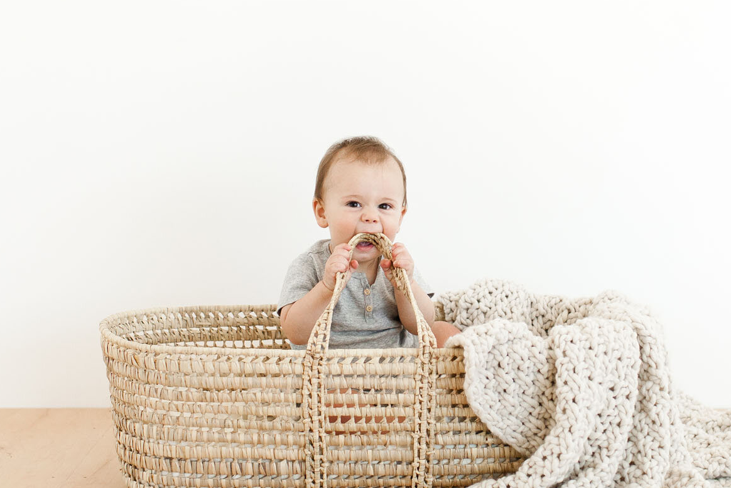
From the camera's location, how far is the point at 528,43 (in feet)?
6.59

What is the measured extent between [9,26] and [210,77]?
43 centimetres

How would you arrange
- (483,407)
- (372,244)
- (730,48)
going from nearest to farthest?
(483,407)
(372,244)
(730,48)

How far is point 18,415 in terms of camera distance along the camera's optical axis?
2032 millimetres

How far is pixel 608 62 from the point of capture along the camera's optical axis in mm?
2012

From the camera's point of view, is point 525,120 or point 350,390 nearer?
point 350,390

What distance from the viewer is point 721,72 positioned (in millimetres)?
2016

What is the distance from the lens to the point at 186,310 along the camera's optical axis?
73.2 inches

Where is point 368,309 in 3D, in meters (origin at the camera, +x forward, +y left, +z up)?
(1.75, -0.01, -0.12)

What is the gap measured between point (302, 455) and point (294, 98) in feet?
2.83

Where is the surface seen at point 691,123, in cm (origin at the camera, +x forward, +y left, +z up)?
(203, -70, 26)

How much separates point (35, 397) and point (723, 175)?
157 centimetres

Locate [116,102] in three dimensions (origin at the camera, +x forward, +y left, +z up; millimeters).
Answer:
(2022, 523, 298)

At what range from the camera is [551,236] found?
2051 millimetres

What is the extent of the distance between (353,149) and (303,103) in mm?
348

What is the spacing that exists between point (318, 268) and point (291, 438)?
0.42 m

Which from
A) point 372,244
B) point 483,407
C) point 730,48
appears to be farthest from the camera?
point 730,48

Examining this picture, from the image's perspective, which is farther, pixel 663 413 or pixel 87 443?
pixel 87 443

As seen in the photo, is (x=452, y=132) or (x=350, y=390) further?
(x=452, y=132)

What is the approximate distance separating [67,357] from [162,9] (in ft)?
2.54

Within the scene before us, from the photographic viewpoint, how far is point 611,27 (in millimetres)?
2006

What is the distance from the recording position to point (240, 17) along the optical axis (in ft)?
6.58

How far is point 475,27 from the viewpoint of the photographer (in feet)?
6.58
